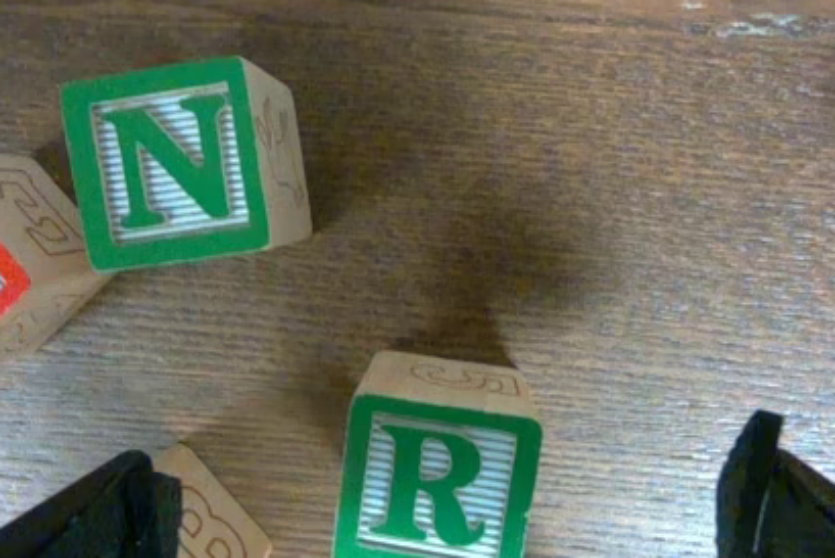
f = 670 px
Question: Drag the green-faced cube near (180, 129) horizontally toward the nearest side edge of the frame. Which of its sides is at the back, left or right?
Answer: right

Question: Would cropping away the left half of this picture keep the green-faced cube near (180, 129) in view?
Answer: no

